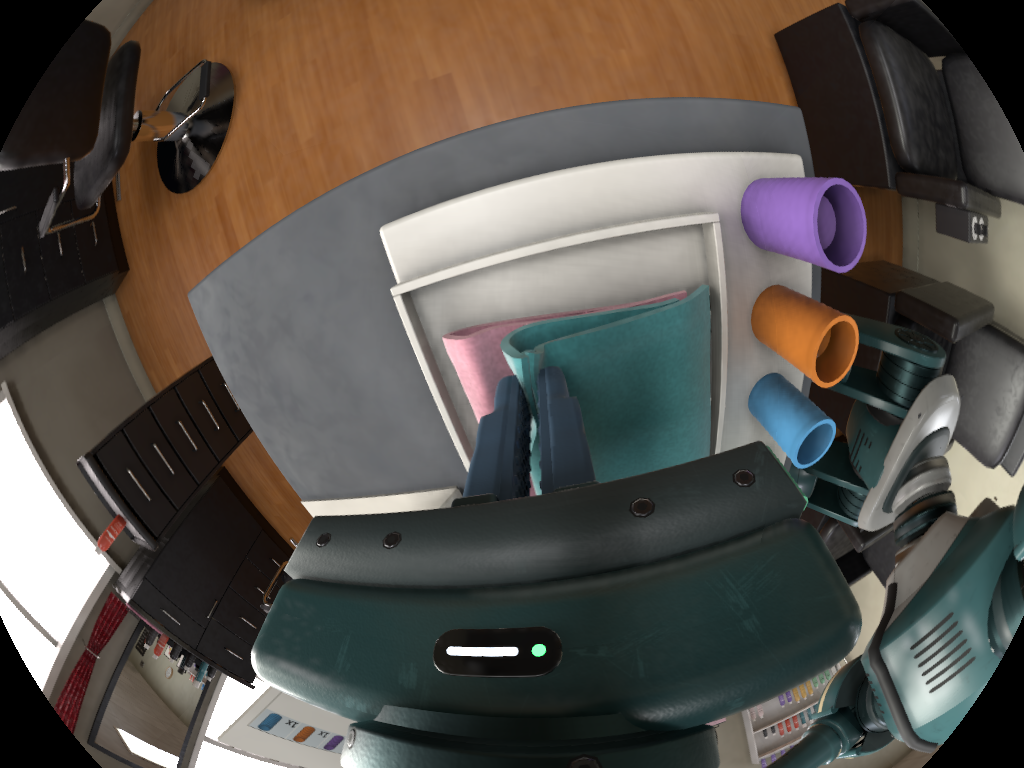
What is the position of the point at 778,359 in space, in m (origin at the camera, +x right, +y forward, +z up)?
(0.189, 0.188, 0.017)

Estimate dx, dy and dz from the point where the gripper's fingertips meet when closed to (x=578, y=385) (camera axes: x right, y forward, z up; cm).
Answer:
(2.3, 1.3, 0.2)

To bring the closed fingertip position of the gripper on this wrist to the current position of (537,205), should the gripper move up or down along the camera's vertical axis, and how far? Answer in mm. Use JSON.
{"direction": "up", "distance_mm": 95}

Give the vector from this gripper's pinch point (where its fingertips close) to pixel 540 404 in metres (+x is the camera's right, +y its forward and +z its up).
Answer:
(0.000, -0.032, -0.004)

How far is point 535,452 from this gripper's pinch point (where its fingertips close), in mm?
32

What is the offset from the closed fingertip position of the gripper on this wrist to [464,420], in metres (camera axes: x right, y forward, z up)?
(-0.041, 0.069, -0.021)

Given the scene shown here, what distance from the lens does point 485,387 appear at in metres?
0.187

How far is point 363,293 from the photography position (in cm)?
20.1

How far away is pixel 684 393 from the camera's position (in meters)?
0.181

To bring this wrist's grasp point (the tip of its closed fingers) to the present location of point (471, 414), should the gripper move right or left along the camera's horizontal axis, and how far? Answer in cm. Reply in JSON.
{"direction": "left", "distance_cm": 3.6}

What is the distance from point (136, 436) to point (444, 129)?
1.327 m

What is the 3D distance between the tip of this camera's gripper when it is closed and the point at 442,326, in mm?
73

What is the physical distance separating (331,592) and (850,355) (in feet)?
0.795

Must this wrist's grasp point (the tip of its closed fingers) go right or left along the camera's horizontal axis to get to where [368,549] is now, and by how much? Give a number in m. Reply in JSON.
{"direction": "left", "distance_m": 0.040}

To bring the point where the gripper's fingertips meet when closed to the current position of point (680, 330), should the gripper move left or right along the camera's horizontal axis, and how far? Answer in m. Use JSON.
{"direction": "right", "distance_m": 0.079}

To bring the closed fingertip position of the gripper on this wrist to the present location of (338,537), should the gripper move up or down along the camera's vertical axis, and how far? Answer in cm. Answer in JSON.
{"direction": "down", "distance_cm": 3.3}

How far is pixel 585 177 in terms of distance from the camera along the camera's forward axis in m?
0.149

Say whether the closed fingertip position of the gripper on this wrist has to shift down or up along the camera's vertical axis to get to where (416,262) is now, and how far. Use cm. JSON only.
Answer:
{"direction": "up", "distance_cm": 7.0}

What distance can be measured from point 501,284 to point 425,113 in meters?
0.920

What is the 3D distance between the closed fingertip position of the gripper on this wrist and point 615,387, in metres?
0.051
